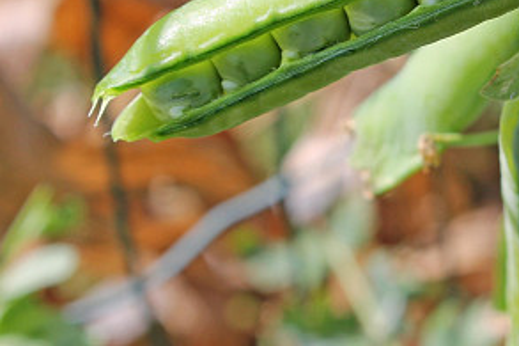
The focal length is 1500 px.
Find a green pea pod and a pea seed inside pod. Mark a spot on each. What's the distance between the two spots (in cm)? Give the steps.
Green pea pod: pixel (332, 13), depth ≈ 22.0 cm
Pea seed inside pod: pixel (183, 89), depth ≈ 22.2 cm
Gap in the image plane ≈ 2.5 cm
Depth gap = 22.2 - 22.0 = 0.2 cm
Total distance = √(gap in the image plane² + depth gap²) = √(2.5² + 0.2²) = 2.5 cm
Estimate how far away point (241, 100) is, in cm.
22.4
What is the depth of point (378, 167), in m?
0.290
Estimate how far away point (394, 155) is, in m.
0.287
